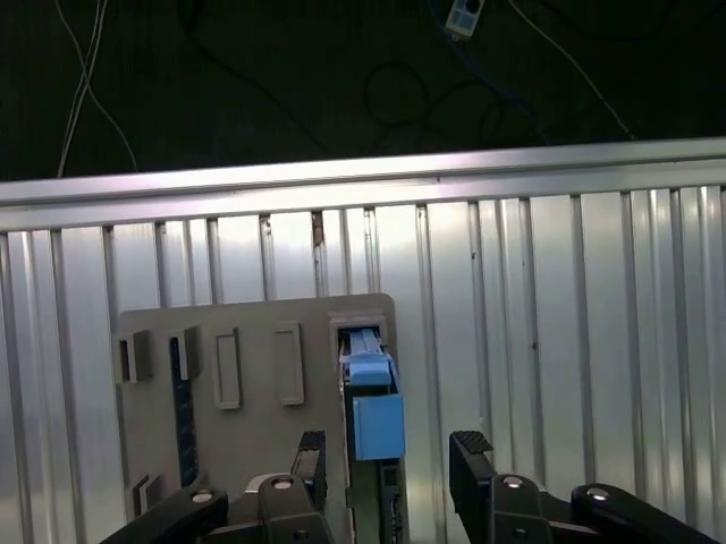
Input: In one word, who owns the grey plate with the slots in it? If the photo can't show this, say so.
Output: Unknown
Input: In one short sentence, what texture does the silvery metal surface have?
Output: It has parallel ridges and grooves running along it.
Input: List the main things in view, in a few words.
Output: Gripper fingers, slotted grey plate, blue part, ridged metal surface, cables
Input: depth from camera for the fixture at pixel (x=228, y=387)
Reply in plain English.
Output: The camera is 33 cm from the fixture at pixel (x=228, y=387).
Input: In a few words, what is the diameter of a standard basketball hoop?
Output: 18 inches (about 46 cm)
